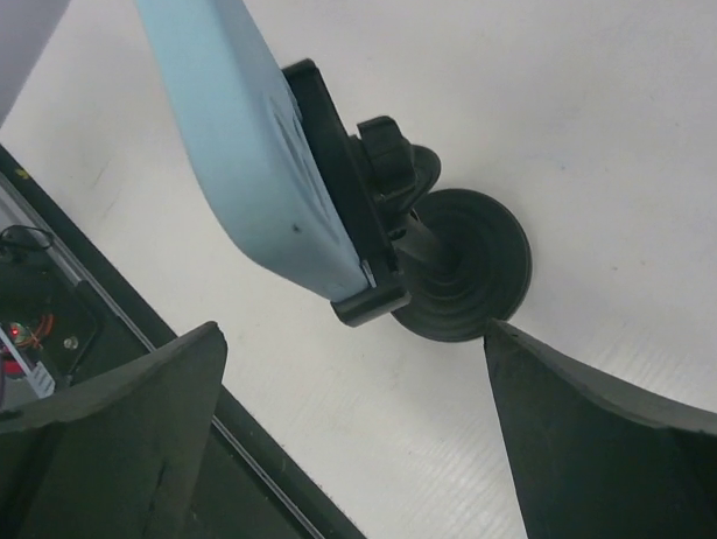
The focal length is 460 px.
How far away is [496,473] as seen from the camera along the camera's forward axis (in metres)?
0.303

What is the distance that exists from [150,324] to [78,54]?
0.356m

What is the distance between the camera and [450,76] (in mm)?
356

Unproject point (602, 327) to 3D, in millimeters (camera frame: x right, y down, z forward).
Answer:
(158, 37, 291)

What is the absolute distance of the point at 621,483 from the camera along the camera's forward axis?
7.2 centimetres

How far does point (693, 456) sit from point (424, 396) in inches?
11.03

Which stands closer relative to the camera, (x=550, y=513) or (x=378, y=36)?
(x=550, y=513)

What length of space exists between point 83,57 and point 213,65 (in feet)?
2.000

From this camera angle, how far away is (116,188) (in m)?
0.486

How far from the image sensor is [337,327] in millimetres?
363

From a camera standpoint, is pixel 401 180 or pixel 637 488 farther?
pixel 401 180

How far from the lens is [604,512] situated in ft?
0.254

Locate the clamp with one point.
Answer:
(342, 205)

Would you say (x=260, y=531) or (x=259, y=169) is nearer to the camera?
(x=259, y=169)

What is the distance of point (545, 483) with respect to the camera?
10.2cm

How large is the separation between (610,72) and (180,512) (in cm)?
35.5

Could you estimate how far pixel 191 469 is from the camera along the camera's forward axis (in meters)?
0.118

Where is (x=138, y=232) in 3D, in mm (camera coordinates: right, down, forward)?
(-225, -37, 464)
